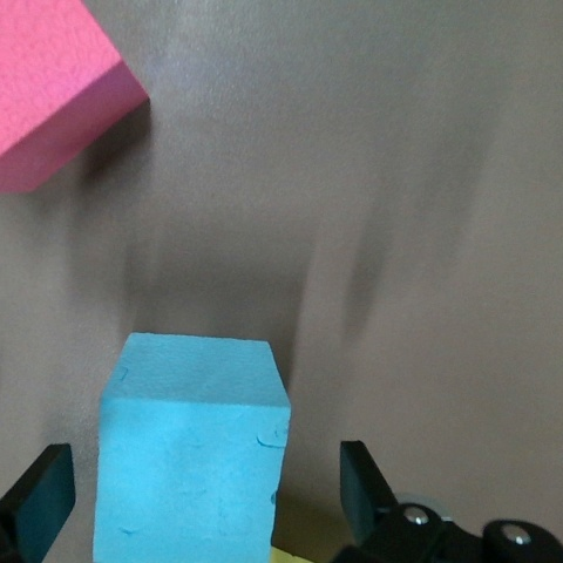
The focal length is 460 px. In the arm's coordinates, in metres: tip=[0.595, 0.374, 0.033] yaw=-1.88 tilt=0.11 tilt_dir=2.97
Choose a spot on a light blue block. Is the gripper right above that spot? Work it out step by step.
Light blue block: pixel (194, 416)
Where the gripper would land: (207, 448)
Gap right in the picture ≈ -0.003 m
Gap up in the picture ≈ 0.024 m
Picture right, in the arm's axes = (cos(yaw), sin(yaw)) = (cos(-1.88), sin(-1.88)) = (-0.304, -0.953)
Picture up, in the arm's axes = (-sin(yaw), cos(yaw)) = (0.953, -0.304)
Move = gap right × picture right + gap up × picture up = -0.003 × (-0.304, -0.953) + 0.024 × (0.953, -0.304) = (0.024, -0.004) m
Target = tip + move = (0.595, 0.374) + (0.024, -0.004) = (0.619, 0.370) m
Length of the move = √(0.024² + (-0.004)²) = 0.024 m
Lined up (within 0.02 m)? 0.024 ≥ 0.02, so no
